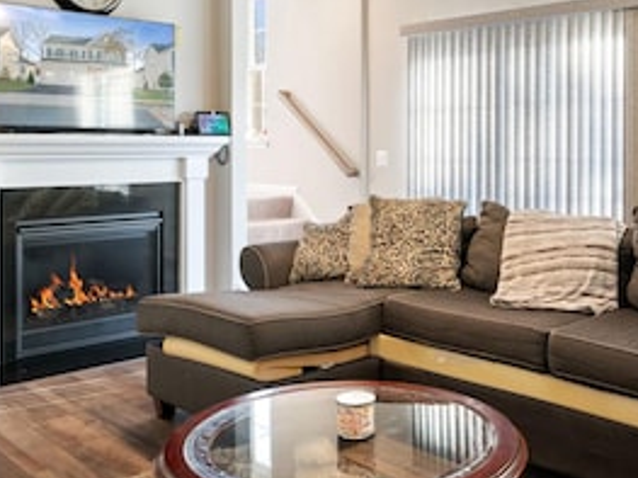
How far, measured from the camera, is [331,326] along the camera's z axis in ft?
10.5

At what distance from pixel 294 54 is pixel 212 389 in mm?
4163

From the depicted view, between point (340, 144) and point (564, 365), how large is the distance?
3877 mm

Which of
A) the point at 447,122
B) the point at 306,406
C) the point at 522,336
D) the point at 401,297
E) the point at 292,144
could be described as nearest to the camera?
the point at 306,406

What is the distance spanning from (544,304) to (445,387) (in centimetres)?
51

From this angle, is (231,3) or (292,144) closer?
(231,3)

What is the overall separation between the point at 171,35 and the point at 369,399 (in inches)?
138

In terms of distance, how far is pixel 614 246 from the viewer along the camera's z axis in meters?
3.14

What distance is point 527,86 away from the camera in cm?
486

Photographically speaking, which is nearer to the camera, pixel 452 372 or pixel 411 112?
pixel 452 372

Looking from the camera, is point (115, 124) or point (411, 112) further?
point (411, 112)

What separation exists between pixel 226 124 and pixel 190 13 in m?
0.80

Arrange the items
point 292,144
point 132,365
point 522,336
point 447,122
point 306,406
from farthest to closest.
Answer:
point 292,144 → point 447,122 → point 132,365 → point 522,336 → point 306,406

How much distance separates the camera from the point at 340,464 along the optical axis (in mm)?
1917

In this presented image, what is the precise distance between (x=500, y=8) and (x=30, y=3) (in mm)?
2926

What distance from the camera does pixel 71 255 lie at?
483cm

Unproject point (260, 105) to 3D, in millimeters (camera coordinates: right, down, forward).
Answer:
(-562, -1333, 7648)

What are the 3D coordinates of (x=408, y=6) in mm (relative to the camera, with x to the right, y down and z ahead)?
(675, -1750, 5617)

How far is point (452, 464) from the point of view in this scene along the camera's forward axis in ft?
6.07

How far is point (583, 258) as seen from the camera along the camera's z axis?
3.13 m

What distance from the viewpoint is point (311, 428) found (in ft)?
7.07

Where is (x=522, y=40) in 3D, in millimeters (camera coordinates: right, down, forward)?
(1332, -1298, 4841)

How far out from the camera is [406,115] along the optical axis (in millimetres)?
5738
